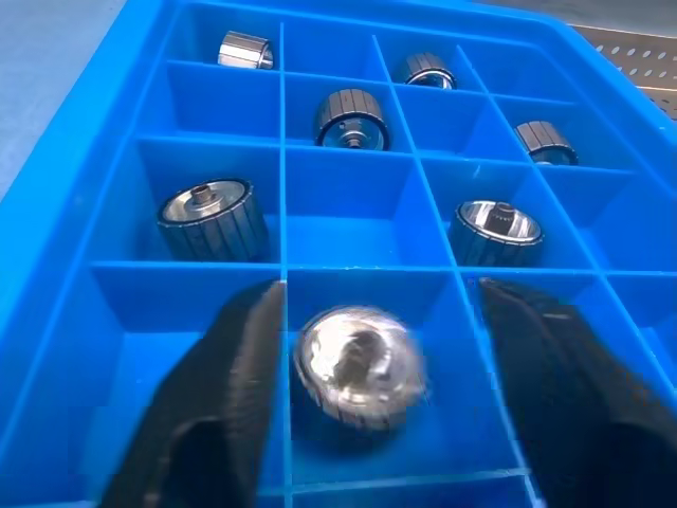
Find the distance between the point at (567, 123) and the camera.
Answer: That's 21.0 cm.
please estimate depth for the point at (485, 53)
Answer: Roughly 23.4 cm.
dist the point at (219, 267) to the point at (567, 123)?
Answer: Close to 19.3 cm.
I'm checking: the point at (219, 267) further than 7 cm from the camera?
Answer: Yes.
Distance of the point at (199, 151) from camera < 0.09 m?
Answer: No.
